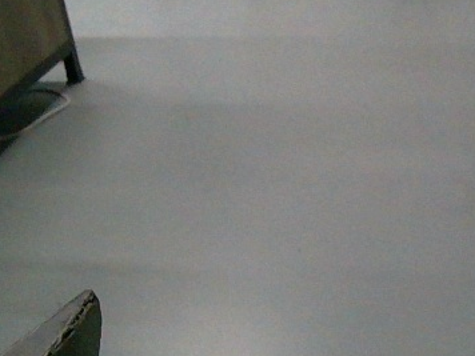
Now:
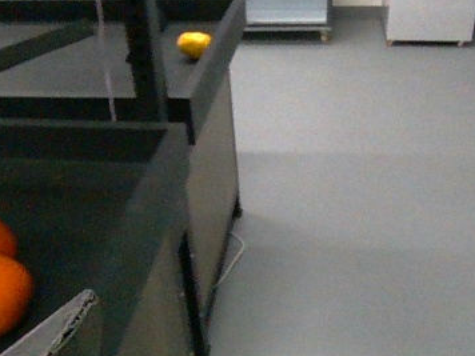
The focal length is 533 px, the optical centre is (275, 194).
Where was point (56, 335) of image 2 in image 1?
on the gripper
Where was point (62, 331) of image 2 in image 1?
on the gripper
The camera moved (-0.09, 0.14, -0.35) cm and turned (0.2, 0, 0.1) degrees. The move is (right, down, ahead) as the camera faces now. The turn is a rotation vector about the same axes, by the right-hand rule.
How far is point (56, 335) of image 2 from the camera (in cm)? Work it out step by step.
Same point in image 1: it moves with the camera, so can't triangulate
Depth ~ 8.3 cm
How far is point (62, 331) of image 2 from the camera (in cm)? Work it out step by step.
Same point in image 1: it moves with the camera, so can't triangulate
Depth ~ 8.4 cm
